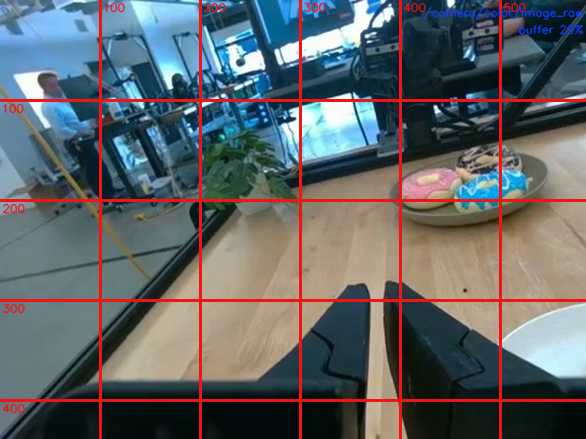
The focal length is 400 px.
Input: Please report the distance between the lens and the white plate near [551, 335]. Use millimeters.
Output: 265 millimeters
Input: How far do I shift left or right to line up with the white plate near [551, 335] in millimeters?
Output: 136 millimeters to the right
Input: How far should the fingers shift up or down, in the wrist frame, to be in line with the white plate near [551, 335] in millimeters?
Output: 107 millimeters down
